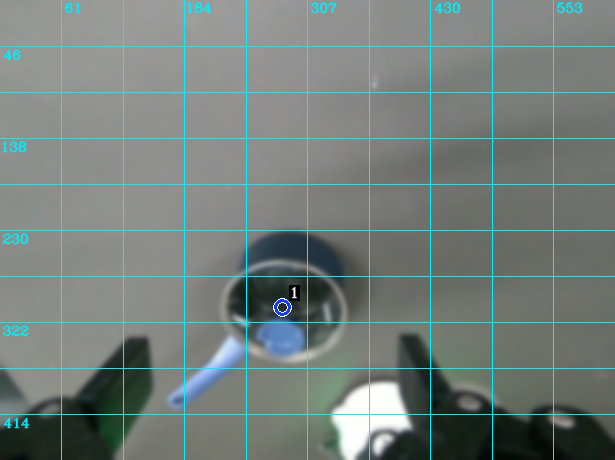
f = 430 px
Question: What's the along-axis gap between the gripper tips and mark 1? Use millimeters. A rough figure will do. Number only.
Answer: 416

